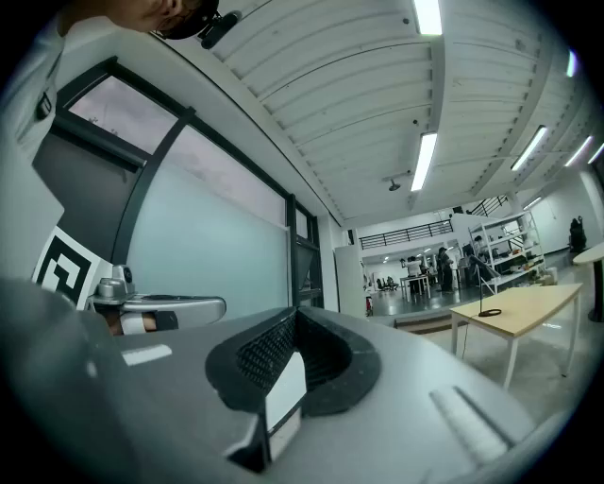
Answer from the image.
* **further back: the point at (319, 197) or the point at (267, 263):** point at (319, 197)
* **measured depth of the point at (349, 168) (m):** 1.96
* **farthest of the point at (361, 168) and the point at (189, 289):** point at (361, 168)
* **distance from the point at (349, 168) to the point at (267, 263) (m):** 1.77
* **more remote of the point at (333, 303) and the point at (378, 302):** point at (378, 302)
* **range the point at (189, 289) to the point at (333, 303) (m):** 2.09
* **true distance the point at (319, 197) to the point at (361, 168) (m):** 0.82
